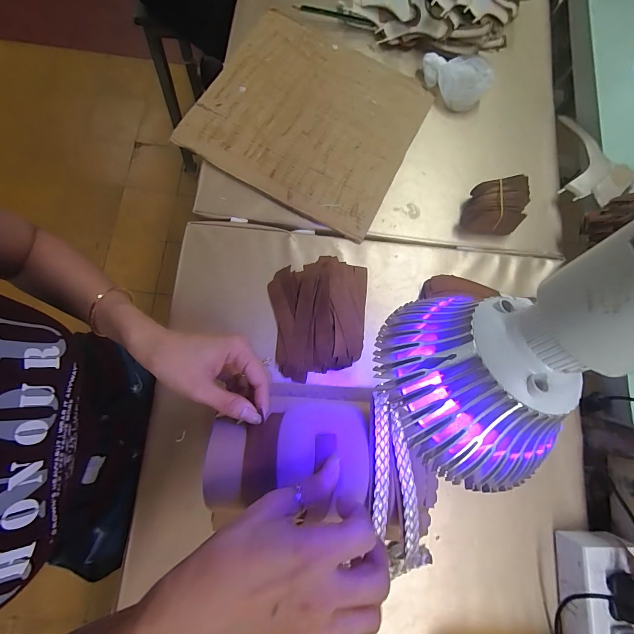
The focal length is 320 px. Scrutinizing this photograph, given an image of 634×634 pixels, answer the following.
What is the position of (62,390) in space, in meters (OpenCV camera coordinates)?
(-0.203, 0.058, 0.256)

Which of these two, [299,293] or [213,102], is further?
[213,102]

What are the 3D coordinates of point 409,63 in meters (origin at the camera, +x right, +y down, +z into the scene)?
(0.144, -0.395, 0.502)

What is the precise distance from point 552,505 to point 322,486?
1.054 ft

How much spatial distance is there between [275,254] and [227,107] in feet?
0.764

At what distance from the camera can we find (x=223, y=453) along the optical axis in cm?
27.3

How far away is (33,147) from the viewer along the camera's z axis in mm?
1328

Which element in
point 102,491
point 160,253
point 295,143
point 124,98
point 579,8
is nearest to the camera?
point 102,491

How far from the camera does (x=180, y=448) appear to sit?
0.374 m

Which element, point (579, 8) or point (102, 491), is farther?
point (579, 8)

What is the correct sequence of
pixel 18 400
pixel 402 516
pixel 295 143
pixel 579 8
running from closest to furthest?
pixel 18 400, pixel 402 516, pixel 295 143, pixel 579 8

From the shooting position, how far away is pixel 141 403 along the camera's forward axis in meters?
0.430

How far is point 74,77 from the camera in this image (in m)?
1.255

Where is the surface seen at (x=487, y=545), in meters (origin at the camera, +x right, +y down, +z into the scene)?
(0.193, 0.258, 0.364)

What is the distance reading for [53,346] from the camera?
0.254 meters

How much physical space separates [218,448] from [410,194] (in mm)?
407

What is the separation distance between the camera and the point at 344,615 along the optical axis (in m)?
0.193

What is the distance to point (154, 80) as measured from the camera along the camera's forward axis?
1.229m

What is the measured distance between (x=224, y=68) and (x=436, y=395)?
0.566 meters

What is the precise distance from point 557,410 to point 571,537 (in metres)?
0.389

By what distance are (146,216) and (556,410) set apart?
50.72 inches

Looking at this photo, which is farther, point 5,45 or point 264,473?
point 5,45

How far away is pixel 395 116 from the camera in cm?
48.0
